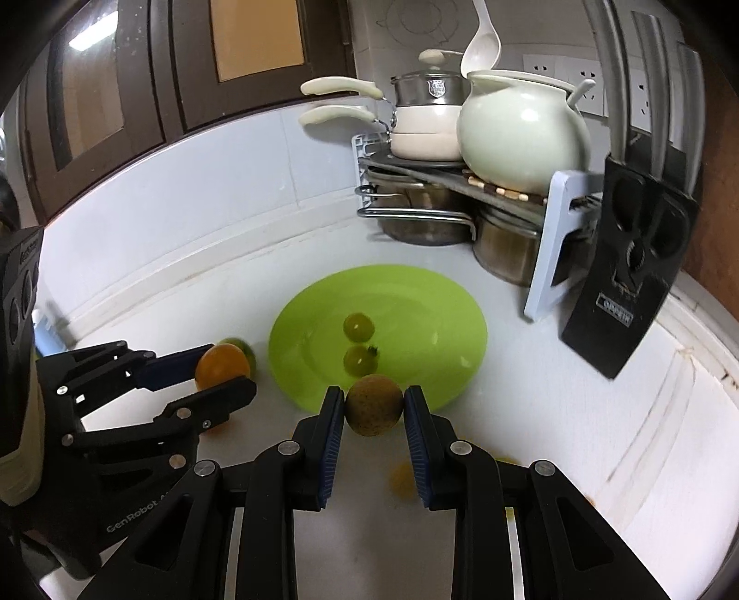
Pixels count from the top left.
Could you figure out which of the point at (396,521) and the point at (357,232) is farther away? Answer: the point at (357,232)
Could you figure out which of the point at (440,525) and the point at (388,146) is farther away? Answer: the point at (388,146)
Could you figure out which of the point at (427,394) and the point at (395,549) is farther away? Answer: the point at (427,394)
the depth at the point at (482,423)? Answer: 20.8 centimetres
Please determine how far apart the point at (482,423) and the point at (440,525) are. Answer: 9.0 centimetres
